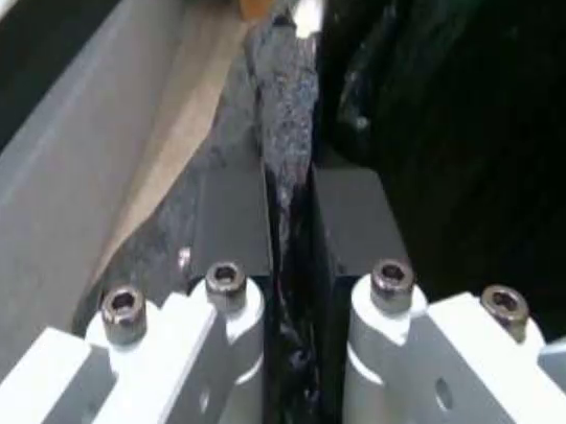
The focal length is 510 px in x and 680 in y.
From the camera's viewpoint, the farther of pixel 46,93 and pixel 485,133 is pixel 46,93.
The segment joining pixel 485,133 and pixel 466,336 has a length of 0.151m.
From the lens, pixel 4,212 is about 0.539m away.
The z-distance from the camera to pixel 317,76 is 0.120m.
